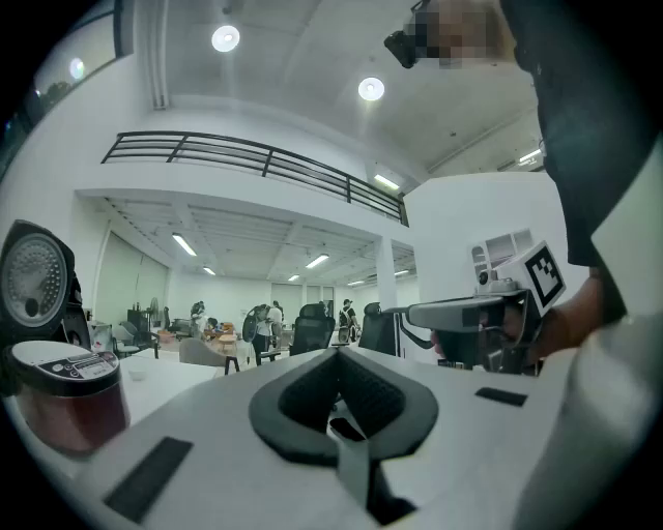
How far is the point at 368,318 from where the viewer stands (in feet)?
6.609

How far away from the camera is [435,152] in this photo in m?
3.729

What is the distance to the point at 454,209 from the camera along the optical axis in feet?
7.529

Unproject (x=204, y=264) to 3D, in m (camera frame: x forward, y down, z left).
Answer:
(4.628, -0.156, 4.596)

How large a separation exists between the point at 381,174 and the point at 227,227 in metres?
4.968

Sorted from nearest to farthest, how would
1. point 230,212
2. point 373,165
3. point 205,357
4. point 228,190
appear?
1. point 205,357
2. point 228,190
3. point 230,212
4. point 373,165

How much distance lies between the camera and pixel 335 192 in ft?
8.680

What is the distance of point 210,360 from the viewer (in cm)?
107.4

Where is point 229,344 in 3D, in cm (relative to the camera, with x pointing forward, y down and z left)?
(370.7, 214.0, 297.2)

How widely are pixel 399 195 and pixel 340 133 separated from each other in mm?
3571

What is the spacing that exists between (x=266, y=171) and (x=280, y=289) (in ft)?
15.633

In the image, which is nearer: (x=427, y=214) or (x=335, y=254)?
(x=427, y=214)

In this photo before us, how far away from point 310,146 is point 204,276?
19.263 ft

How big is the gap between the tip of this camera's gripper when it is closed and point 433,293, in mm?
3115

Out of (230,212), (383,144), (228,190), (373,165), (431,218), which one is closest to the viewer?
(228,190)

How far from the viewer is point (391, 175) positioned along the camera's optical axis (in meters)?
4.848

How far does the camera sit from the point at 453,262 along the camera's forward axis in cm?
229.9

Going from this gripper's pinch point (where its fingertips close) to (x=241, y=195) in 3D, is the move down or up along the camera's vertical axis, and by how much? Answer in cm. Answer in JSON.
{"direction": "up", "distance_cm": 98.4}

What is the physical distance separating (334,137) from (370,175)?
7.056 feet

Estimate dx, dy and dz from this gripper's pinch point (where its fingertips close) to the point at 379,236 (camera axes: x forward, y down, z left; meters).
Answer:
(2.596, -0.632, -0.800)

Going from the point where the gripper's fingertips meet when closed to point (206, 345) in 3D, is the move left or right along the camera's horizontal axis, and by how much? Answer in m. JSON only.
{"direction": "left", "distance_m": 1.176}

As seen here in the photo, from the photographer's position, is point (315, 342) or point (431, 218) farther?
point (431, 218)

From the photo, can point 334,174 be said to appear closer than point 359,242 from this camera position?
Yes

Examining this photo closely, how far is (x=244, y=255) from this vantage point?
4055 mm

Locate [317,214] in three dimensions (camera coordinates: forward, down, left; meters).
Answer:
(2.151, -0.770, 0.240)

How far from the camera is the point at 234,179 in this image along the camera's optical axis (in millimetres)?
1672

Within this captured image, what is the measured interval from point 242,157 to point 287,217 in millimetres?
1261
